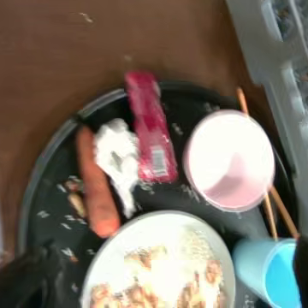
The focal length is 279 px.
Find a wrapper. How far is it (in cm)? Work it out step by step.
Location: (147, 126)
Opposite edges: (143, 71), (159, 181)
Apparent size = √((159 − 143)² + (181 − 71)²) = 111 px
Actual size ≈ 13.5 cm
Distance = focal length × actual size / apparent size = 279 × 13.5 / 111 = 33.9 cm
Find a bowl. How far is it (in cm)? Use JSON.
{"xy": [228, 160], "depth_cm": 39.2}
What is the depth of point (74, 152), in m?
0.317
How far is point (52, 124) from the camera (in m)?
0.318
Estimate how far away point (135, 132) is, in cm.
33.3
